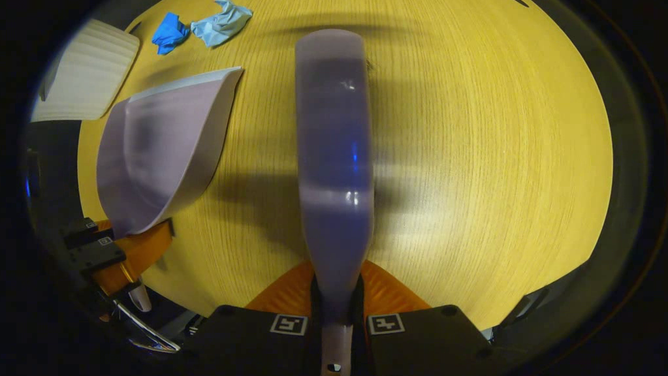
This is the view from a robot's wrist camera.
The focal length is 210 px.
Check which of the spot at [213, 277] and the spot at [426, 226] is farther from the camera. Answer in a sentence.
The spot at [213, 277] is the farther one.
Looking at this photo, what's the depth of the spot at [485, 296]? Roughly is fine. Tell me briefly.
16 cm from the camera.
So is the spot at [447, 119] further from the camera than 5 cm, would you say?
yes
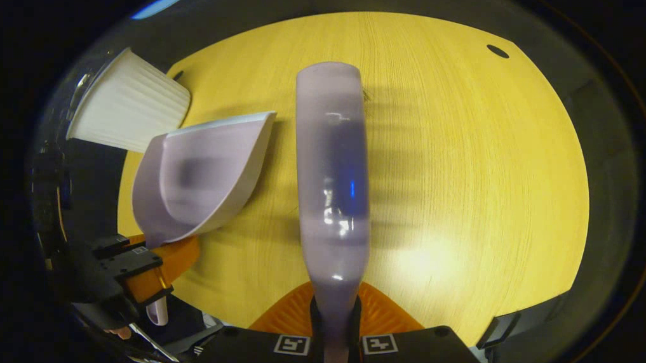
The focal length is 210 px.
Check which of the spot at [432, 265] and the spot at [376, 49] is farther from the camera. Answer in a sentence.
The spot at [376, 49] is the farther one.
Looking at this photo, what's the depth of the spot at [479, 209]? Roughly is fine. Tell me briefly.
15 cm from the camera.
So is the spot at [448, 264] further from the camera than 30 cm, would you say?
no
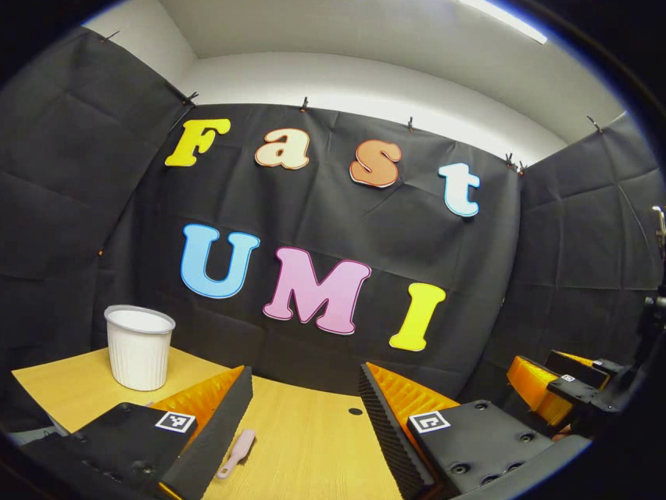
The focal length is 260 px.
Check which of the white ribbed garbage bin at [138, 348] and the spot at [95, 315] is farther from the camera. Answer in a sentence.
The spot at [95, 315] is the farther one.
Looking at this photo, what's the depth of the spot at [118, 172]? Roughly is fine. Tell me briefly.
79 cm from the camera.
So is the spot at [277, 100] further from the camera than 200 cm, would you say?
no
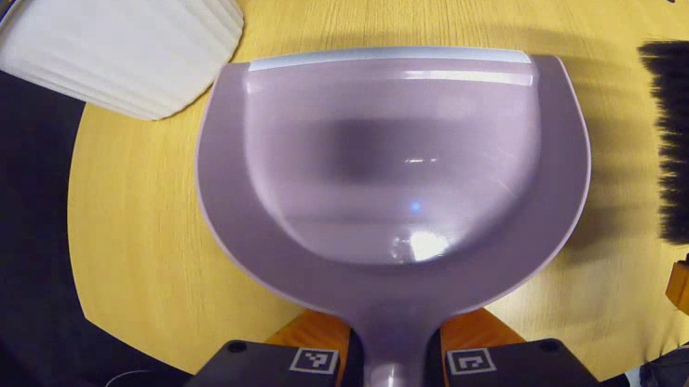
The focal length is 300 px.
Check which of the spot at [466, 148] and the spot at [315, 307] is farther from the camera. Answer in a sentence.
The spot at [466, 148] is the farther one.
Looking at this photo, what's the depth of the dustpan at [394, 162]? Roughly is fine. Tell me briefly.
16 cm from the camera.
So is the spot at [409, 148] further from the camera than 30 cm, would you say?
no
